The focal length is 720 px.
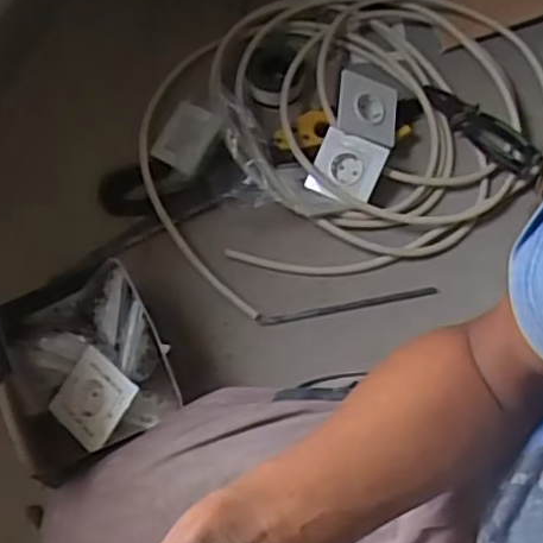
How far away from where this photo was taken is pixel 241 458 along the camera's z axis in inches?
23.43

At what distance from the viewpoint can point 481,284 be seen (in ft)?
3.005

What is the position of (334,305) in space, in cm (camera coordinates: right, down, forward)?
(8.0, 4.4, 91.3)

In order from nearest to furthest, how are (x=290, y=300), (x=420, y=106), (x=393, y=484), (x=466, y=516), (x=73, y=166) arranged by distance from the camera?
(x=393, y=484), (x=466, y=516), (x=290, y=300), (x=420, y=106), (x=73, y=166)

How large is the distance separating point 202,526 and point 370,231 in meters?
0.648

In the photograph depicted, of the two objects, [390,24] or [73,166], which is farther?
[73,166]

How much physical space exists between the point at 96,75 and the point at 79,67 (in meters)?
0.033

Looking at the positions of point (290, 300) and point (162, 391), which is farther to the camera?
point (290, 300)

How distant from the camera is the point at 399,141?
38.59 inches

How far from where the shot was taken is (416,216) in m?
0.947

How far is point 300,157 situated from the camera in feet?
3.149

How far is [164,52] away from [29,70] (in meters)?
0.206

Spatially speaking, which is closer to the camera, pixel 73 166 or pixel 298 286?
pixel 298 286

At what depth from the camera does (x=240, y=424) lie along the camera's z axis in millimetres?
632

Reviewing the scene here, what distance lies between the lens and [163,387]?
2.713ft

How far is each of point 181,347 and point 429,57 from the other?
56.0cm

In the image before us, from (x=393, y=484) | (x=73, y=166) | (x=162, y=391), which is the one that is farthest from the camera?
(x=73, y=166)

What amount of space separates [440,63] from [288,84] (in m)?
0.233

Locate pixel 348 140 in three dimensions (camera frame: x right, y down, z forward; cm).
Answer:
(10.2, -17.2, 94.4)

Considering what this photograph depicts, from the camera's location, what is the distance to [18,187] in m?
1.326

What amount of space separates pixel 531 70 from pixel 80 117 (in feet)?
2.316

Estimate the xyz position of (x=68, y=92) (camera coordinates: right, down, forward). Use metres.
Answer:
(-0.313, -0.277, 1.108)

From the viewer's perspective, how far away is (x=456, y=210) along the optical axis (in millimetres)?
950
